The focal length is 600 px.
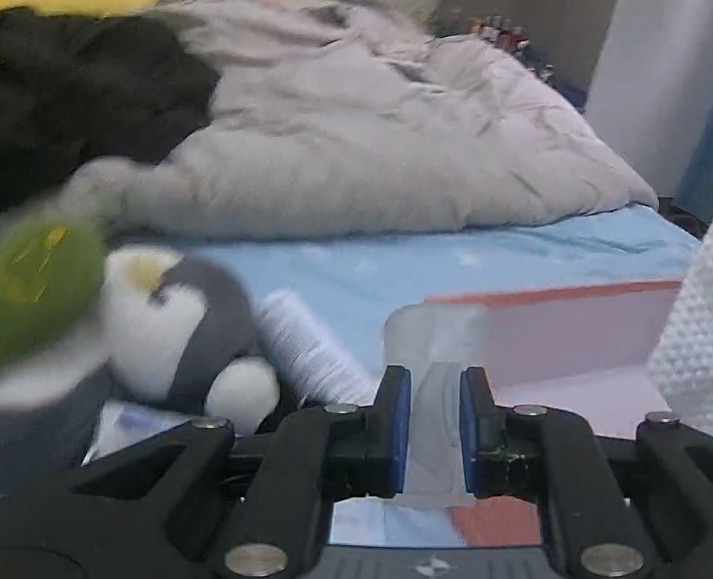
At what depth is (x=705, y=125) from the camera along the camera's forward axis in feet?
6.984

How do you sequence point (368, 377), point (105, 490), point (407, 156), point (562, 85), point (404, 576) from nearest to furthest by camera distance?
1. point (404, 576)
2. point (105, 490)
3. point (368, 377)
4. point (407, 156)
5. point (562, 85)

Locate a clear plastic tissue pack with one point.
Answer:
(434,364)

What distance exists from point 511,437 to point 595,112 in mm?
2073

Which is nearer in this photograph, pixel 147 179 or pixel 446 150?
pixel 147 179

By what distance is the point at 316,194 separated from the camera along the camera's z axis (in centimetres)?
70.0

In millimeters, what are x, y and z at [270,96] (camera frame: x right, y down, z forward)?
(-141, -301, 917)

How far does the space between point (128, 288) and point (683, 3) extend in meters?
2.085

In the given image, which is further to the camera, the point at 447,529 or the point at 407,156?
the point at 407,156

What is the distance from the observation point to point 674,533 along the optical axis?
0.070 m

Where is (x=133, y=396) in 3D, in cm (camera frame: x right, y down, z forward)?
(-17.4, 8.4, 44.0)

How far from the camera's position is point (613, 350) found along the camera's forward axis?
60.1cm

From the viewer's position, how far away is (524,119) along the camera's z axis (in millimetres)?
1126

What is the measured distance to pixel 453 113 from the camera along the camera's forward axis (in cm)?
103.5

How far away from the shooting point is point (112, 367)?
0.431m

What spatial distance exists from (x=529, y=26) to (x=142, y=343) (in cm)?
209.0

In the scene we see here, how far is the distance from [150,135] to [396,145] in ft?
1.030

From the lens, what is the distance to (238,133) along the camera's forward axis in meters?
0.732
